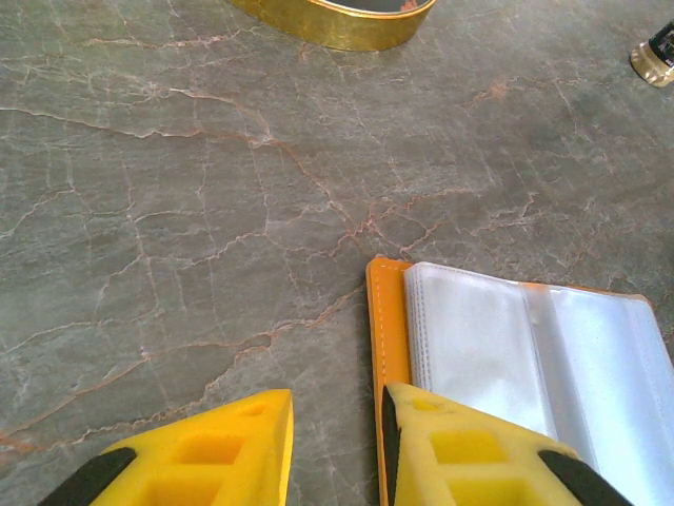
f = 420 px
Give me the depth of the spot at [215, 288].
About 0.13 m from the camera.
How far does the camera sit from the spot at [620, 310]?
I'd say 0.19 m.
Which has more distance from the camera: the spot at [602, 367] or the spot at [541, 171]?
The spot at [541, 171] is more distant.
How far is the spot at [244, 326] from me, looking through this camera?
Estimated at 0.13 m.
